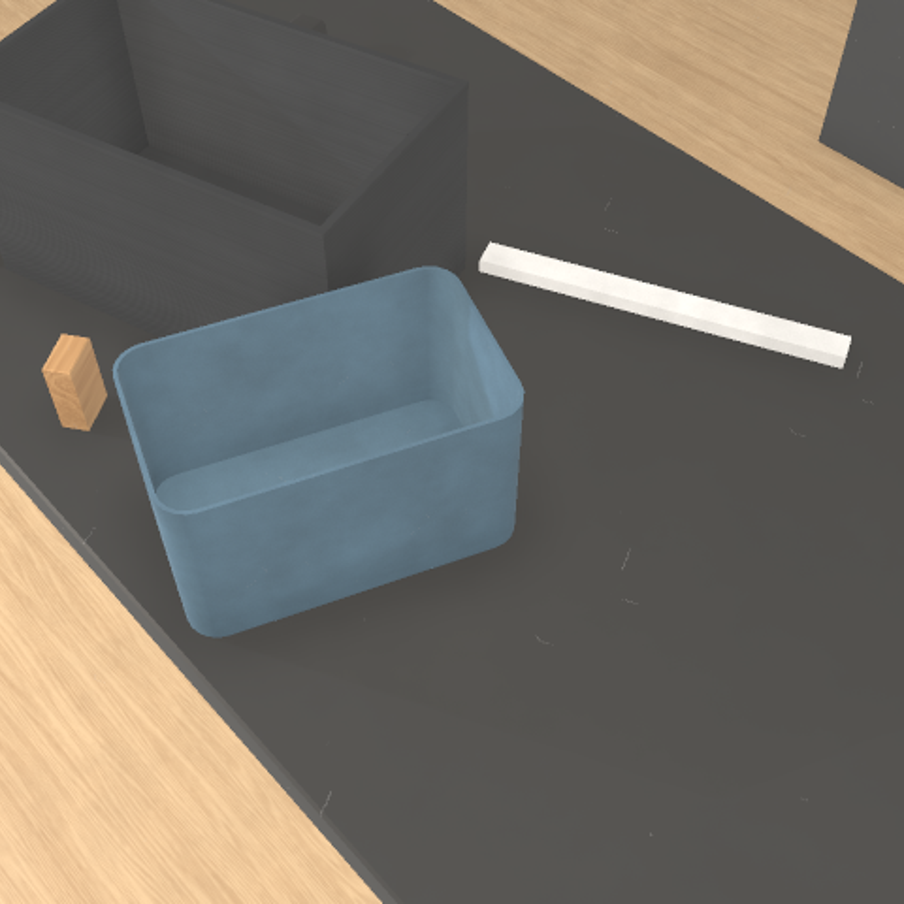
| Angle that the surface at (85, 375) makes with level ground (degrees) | 90 |
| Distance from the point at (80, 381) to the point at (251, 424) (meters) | 0.109 |
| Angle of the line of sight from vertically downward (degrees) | 39 |
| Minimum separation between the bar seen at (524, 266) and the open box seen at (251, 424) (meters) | 0.123 |
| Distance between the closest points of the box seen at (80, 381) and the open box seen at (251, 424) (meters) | 0.065 |
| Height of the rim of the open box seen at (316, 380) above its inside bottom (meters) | 0.112 |
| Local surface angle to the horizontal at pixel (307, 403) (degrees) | 90 |
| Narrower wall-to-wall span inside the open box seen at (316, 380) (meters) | 0.118 |
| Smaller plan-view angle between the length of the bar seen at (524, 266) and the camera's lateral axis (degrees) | 22 |
